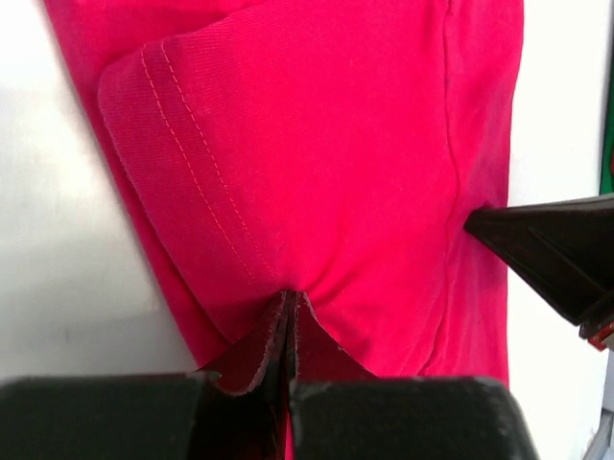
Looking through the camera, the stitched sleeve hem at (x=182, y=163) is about 0.114 m away.
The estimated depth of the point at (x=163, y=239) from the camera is 0.115 m.
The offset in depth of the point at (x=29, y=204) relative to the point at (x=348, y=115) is -0.061 m.
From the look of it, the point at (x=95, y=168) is 0.103 m from the camera.
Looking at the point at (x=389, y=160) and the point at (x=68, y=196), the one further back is the point at (x=389, y=160).
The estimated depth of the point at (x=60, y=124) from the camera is 0.097 m.
